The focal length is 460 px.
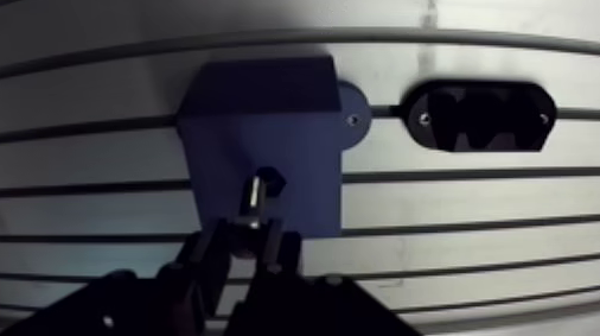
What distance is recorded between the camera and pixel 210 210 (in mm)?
230

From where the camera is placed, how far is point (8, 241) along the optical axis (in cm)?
34.7

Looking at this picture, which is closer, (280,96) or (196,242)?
(196,242)

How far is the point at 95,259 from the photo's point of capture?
0.35 metres

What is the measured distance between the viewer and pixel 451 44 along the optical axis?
250 mm

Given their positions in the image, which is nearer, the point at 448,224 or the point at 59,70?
the point at 59,70

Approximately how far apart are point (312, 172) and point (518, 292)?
0.916 ft

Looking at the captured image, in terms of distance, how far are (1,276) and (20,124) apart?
0.643 ft

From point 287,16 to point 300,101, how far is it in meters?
0.06

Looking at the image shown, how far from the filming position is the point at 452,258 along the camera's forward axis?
1.148 ft

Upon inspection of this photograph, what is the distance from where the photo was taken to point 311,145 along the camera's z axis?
0.21 metres

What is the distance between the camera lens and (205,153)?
0.21m

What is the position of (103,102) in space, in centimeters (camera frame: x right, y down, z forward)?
(-12.6, -4.3, 27.1)

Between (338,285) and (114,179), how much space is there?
23.3 cm

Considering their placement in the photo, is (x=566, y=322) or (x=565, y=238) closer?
(x=565, y=238)

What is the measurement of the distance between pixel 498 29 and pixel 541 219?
17.2 centimetres

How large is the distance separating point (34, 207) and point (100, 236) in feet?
0.20

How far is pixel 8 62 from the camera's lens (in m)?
0.25

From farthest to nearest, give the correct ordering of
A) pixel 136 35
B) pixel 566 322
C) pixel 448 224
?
1. pixel 566 322
2. pixel 448 224
3. pixel 136 35

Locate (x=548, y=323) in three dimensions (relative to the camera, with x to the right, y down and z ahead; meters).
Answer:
(0.252, 0.157, 0.394)

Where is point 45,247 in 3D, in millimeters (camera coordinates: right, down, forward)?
(-223, 66, 347)

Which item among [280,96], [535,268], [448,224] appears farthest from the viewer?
[535,268]

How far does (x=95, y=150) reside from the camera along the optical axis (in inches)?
11.52
